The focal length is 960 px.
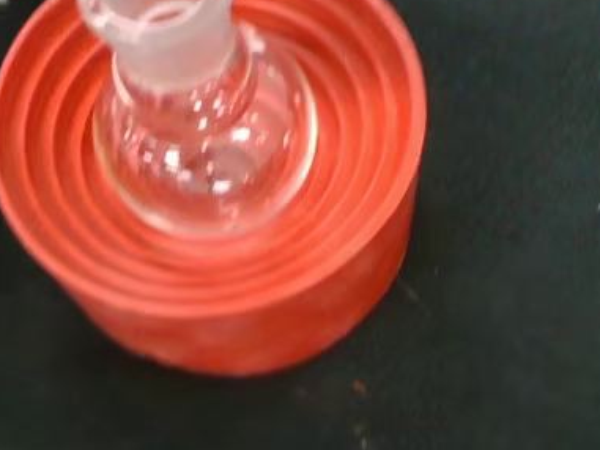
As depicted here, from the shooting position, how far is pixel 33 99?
211mm

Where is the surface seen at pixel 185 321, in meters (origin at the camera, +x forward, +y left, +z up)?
(0.190, 0.023, -0.019)

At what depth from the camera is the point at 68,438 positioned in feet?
0.741

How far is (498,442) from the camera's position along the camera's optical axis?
0.222m

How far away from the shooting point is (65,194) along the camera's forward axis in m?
0.208

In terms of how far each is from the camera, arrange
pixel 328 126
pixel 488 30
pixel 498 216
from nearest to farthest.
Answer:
pixel 328 126, pixel 498 216, pixel 488 30

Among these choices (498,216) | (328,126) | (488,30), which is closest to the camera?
(328,126)

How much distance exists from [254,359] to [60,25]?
88mm

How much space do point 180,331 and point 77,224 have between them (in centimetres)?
3.3

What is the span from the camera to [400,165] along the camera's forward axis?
19.9 centimetres

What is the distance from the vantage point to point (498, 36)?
26.3cm

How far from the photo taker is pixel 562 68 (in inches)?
10.17

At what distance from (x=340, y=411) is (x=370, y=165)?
0.198 feet

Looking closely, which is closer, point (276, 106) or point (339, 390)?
point (276, 106)

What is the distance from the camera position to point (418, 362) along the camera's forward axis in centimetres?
23.0

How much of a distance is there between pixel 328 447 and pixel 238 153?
73mm

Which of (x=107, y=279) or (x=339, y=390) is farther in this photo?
(x=339, y=390)

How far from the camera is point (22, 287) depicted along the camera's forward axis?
0.241m

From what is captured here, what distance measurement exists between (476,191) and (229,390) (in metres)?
0.080

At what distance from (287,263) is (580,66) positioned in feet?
0.358

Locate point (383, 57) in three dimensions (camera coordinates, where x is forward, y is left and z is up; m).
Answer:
(0.210, -0.018, 0.036)

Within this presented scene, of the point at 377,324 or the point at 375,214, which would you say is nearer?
the point at 375,214

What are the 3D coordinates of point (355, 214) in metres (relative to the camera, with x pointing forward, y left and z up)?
(0.199, -0.011, 0.002)
